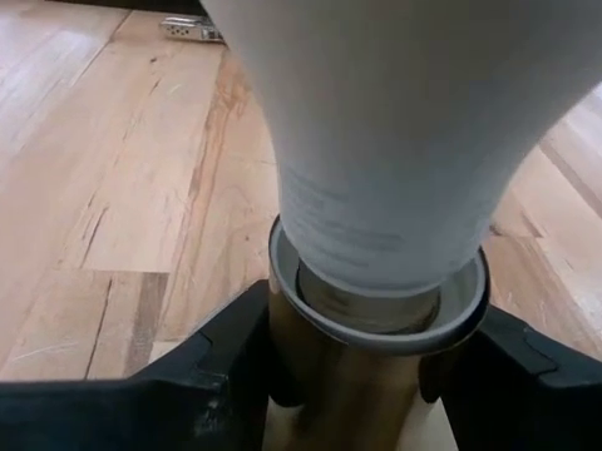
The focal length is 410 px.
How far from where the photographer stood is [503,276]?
159 millimetres

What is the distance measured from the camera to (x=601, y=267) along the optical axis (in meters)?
0.172

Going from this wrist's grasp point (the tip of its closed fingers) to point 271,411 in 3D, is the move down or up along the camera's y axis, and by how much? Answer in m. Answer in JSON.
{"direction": "down", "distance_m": 0.022}

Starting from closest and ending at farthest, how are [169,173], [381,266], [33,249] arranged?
[381,266]
[33,249]
[169,173]

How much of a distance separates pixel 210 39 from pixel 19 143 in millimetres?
147

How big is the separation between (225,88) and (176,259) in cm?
13.2

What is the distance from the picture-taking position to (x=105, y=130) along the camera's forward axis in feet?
0.634

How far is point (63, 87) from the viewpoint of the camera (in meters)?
0.215

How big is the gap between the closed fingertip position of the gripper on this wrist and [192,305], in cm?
5.3

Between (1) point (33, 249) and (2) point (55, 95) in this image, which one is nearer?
(1) point (33, 249)

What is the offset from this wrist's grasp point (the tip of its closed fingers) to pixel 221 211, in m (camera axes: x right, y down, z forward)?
(-0.045, -0.026, 0.056)

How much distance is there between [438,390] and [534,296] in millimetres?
99

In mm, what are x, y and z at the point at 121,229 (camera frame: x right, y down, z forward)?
(-66, 2, 151)

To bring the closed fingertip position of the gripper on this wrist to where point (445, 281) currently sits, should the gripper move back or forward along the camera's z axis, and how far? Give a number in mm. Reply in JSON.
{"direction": "back", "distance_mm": 39}

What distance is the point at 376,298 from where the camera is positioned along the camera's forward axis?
0.214 ft

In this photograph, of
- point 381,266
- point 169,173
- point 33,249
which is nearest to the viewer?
point 381,266

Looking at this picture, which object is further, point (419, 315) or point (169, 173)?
point (169, 173)

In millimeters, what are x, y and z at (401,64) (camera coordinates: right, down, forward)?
(10, -16, 41)

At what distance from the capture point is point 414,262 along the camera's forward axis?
0.197ft

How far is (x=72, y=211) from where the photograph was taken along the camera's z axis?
15.5cm

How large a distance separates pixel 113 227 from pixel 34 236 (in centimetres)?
2.6

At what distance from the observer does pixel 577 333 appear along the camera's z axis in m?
0.145

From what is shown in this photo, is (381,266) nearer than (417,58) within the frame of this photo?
No

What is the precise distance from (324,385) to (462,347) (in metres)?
0.026

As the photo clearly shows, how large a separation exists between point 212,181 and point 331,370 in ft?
0.402

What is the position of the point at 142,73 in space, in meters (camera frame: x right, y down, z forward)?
(-0.091, -0.088, 0.237)

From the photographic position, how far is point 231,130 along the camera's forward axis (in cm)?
20.7
